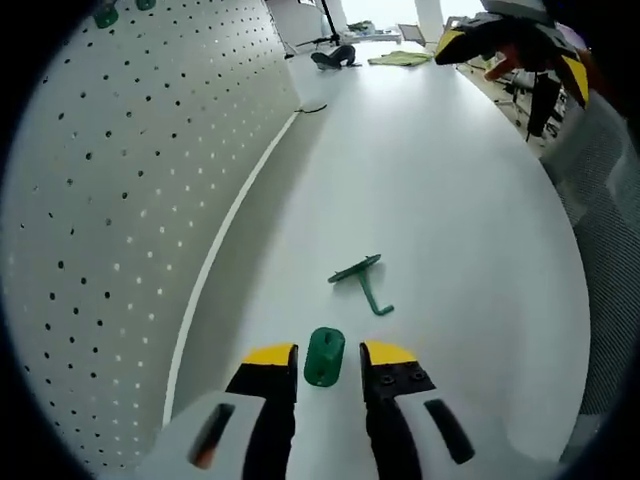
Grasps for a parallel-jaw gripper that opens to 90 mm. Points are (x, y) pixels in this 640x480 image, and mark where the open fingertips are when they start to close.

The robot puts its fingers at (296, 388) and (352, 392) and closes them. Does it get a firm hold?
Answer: No

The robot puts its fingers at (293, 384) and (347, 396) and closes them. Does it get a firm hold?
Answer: No

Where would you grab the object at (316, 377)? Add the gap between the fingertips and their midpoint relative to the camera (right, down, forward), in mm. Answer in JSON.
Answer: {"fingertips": [[296, 353], [357, 361]], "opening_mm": 46, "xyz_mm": [0, 81, 136]}

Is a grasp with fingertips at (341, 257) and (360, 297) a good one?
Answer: Yes

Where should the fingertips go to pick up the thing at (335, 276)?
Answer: [[349, 259], [364, 287]]

